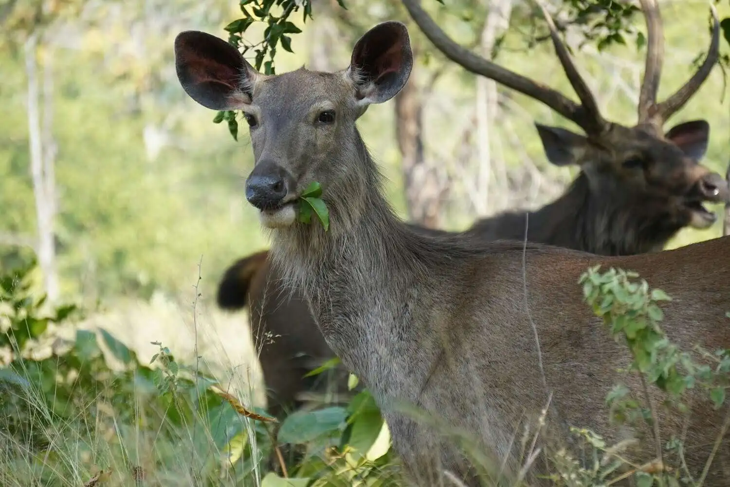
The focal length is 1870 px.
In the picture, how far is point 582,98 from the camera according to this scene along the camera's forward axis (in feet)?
45.0

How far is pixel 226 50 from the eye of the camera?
1037 centimetres

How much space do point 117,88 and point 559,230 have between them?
173ft

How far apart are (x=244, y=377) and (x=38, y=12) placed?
12499mm

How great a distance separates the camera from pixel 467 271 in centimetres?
917

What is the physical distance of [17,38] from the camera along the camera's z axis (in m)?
29.2

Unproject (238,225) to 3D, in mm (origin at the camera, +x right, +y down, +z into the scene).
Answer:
(-3950, -553, 58406)

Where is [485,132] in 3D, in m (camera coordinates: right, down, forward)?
(1.70, -1.56, 26.28)

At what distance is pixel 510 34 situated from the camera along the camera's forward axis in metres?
27.9

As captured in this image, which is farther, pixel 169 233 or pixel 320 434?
pixel 169 233

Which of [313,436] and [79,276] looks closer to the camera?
[313,436]

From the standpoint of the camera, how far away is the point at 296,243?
9484 millimetres

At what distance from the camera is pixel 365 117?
1832 inches

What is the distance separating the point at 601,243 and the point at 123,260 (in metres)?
33.0

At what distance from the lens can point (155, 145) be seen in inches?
2913

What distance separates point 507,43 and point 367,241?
56.9 feet

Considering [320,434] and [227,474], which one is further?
[320,434]

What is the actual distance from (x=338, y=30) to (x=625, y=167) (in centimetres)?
1686

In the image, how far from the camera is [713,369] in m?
7.45

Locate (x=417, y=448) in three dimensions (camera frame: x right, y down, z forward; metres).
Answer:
(0.23, 0.91, 8.28)

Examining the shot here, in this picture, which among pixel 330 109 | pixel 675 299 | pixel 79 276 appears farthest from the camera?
pixel 79 276

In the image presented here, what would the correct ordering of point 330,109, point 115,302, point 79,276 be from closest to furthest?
point 330,109
point 115,302
point 79,276

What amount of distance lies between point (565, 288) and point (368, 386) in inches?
43.7
